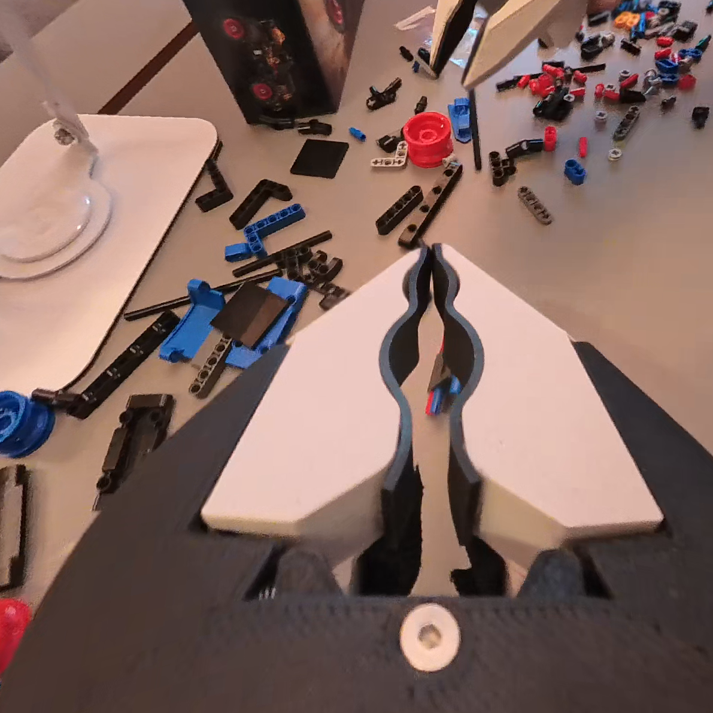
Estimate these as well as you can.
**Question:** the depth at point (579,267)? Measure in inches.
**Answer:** Depth: 9.6 in.

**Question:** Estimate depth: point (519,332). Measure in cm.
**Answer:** Point (519,332) sits about 9.4 cm away.

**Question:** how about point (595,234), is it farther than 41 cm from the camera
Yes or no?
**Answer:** no

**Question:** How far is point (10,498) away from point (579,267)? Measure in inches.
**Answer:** Straight line: 12.1 in.

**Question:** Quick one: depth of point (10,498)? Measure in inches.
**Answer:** That's 10.7 in.

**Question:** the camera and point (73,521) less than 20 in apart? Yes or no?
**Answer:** yes

